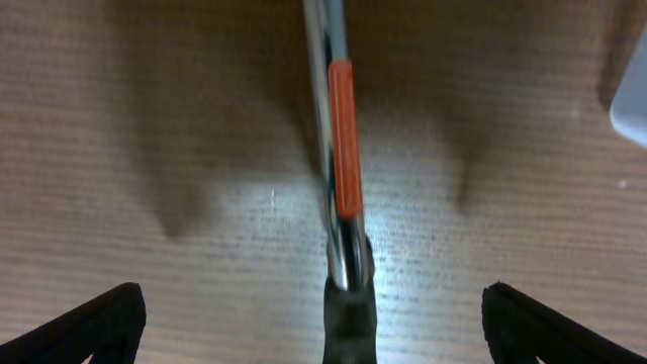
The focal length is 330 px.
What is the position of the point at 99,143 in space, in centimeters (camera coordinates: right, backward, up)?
(-7.2, -10.3, 1.3)

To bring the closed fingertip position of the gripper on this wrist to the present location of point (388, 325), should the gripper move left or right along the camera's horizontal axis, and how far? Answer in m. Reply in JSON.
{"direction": "right", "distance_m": 0.027}

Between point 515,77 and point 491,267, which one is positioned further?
point 491,267

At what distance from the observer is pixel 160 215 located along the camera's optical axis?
114 millimetres

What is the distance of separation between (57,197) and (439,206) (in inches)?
5.17

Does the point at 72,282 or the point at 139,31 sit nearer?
the point at 139,31

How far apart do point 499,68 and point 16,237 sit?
6.80 inches

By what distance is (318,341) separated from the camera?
0.14 metres

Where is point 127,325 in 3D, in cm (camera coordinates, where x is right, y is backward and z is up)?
(-4.9, -8.0, -3.5)

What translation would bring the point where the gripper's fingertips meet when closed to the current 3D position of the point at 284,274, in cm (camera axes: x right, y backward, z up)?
(-1.5, -3.0, -0.1)

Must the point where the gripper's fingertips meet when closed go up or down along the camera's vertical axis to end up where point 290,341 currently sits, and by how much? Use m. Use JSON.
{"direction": "down", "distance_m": 0.034}

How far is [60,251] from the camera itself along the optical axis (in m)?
0.12

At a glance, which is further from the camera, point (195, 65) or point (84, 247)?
point (84, 247)

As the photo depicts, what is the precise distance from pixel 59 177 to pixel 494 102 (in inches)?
5.59

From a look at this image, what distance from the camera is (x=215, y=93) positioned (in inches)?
3.82

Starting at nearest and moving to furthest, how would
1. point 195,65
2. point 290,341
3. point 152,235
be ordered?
point 195,65 < point 152,235 < point 290,341

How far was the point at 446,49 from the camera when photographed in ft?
0.30

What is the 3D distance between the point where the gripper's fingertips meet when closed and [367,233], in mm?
31

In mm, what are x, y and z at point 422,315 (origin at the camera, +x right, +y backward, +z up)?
(39, -134, -55)

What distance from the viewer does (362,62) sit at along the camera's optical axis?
0.09m

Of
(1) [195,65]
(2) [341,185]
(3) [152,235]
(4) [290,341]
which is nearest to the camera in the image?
(2) [341,185]

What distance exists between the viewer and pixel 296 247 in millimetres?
120

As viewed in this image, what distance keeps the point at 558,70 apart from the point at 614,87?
0.02 meters

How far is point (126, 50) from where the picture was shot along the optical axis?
0.09 metres

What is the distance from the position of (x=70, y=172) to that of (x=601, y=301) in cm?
20.4

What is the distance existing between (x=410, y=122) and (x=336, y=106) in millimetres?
40

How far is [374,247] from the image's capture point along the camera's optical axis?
0.393 ft
